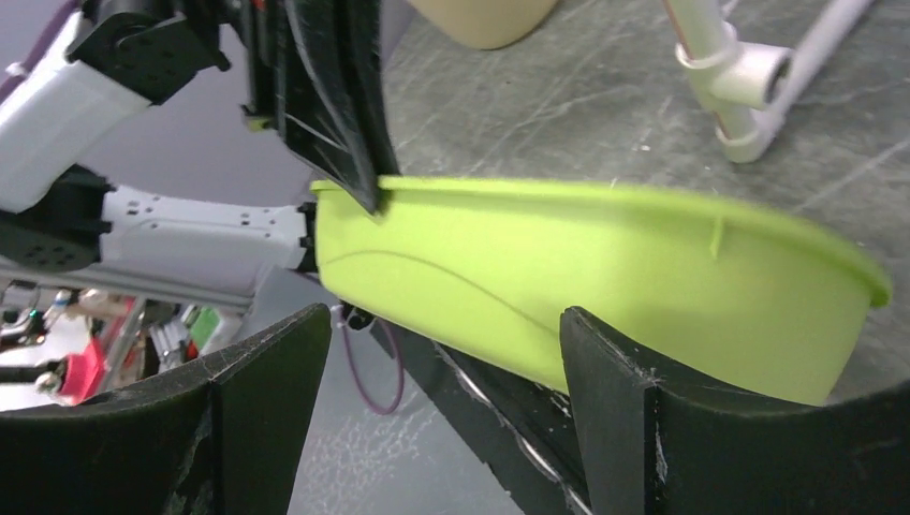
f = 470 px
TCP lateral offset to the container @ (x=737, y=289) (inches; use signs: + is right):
3.8
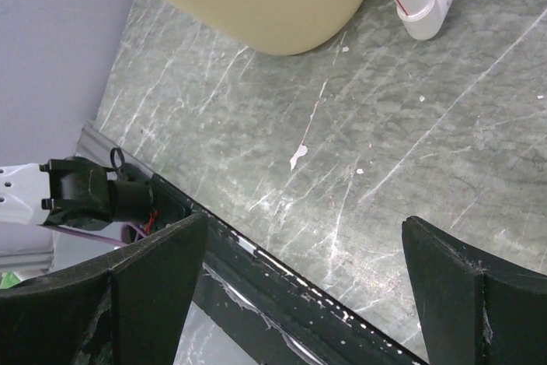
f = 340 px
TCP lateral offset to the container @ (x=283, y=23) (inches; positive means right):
-1.2
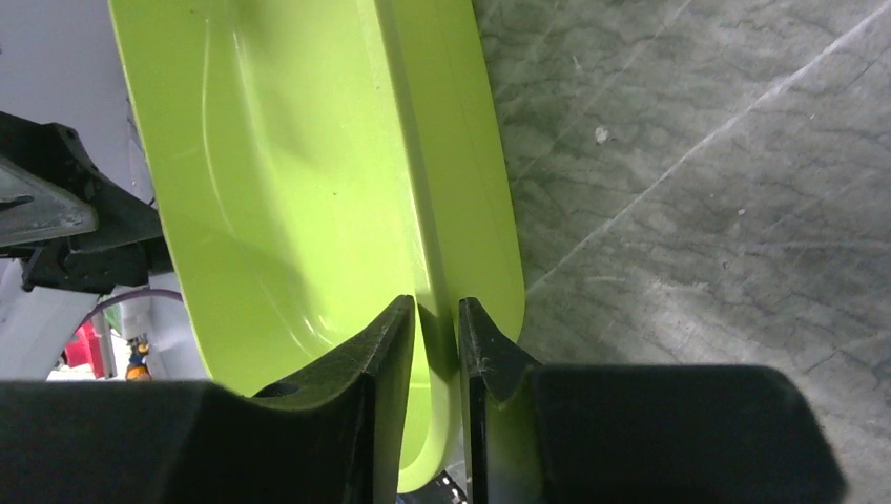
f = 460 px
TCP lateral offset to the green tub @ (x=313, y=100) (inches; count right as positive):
-3.4
